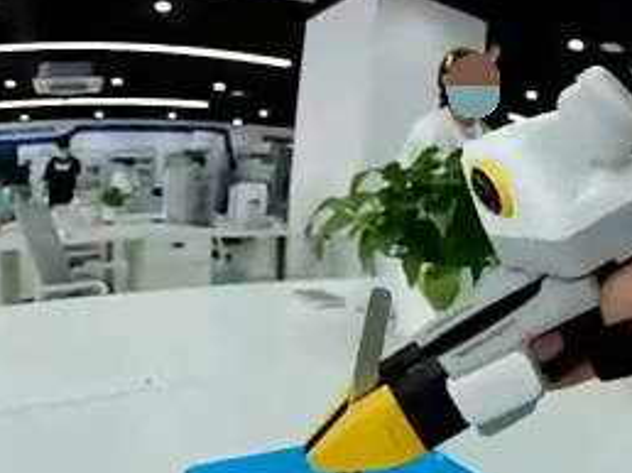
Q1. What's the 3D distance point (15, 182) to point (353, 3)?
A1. About 368.6 centimetres.

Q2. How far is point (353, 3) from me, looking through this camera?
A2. About 340.7 centimetres.

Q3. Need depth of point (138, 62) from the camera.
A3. About 496.0 centimetres.

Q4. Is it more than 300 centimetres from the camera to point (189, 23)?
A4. Yep.

